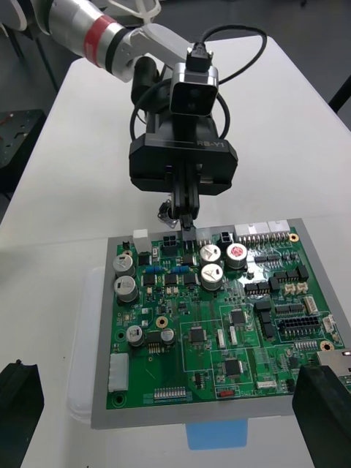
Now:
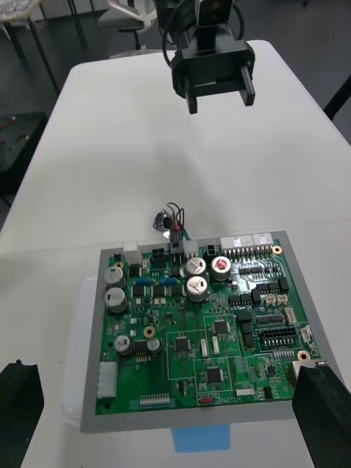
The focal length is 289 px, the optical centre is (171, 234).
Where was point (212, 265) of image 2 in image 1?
[227, 252]
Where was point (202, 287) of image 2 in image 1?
[218, 274]
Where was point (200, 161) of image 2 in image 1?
hidden
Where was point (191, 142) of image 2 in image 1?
hidden
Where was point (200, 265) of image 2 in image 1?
[215, 252]
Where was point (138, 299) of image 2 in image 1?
[149, 288]
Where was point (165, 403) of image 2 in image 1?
[181, 396]
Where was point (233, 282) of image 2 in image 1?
[249, 270]
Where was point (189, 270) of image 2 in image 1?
[203, 258]
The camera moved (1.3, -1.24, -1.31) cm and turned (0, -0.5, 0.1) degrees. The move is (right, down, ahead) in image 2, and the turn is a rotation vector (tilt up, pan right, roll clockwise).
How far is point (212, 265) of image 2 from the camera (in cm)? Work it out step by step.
In image 1: (227, 252)
Lens distortion: small
Corrected for the turn = (227, 252) rotated by (0, 0.5, -0.1) degrees = (230, 252)
Parallax in x = 230 - 212 = 18 px
Pixels from centre = 230 - 171 = 59 px
Depth = (focal length × move right - pixels from centre × move ahead) / parallax = (289 × 1.3 - 59 × (-1.31)) / 18 = (375.7 - (-77.29)) / 18 = 452.99 / 18 = 25.2 cm
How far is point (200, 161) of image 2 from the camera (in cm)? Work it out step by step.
In image 1: hidden, so can't triangulate
Depth ≈ 62.2 cm
